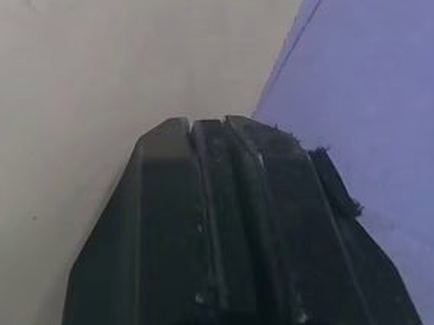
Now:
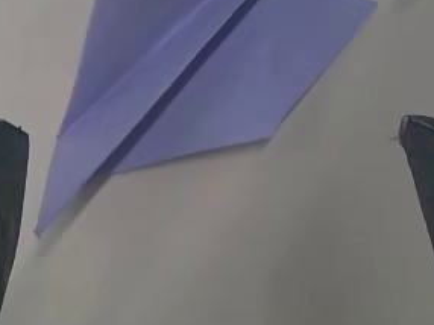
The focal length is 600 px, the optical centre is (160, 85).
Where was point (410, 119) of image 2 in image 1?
on the gripper
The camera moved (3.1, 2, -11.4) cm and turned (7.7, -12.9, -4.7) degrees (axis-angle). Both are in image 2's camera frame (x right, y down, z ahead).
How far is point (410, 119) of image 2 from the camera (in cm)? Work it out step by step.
Same point in image 1: it moves with the camera, so can't triangulate
Estimated depth ≈ 9.9 cm
